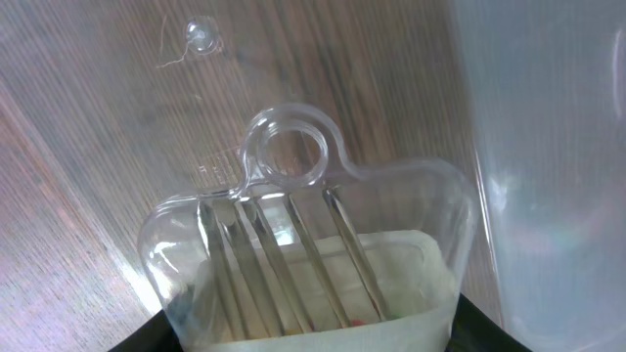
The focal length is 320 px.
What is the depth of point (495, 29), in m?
0.114
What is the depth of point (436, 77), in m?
0.119
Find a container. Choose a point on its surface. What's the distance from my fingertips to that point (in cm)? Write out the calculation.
Where the fingertips would meet: pixel (309, 291), depth ≈ 9.5 cm
Container: pixel (409, 199), depth ≈ 13.7 cm
Ahead = object depth - fingertip depth = 13.7 - 9.5 = 4.2 cm
Right of the fingertips ≈ 4.3 cm
Down from the fingertips ≈ -2.4 cm
Straight-line distance = √(ahead² + right² + down²) = √(4.2² + 4.3² + (-2.4)²) = 6.5 cm
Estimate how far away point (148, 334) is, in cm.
6.0
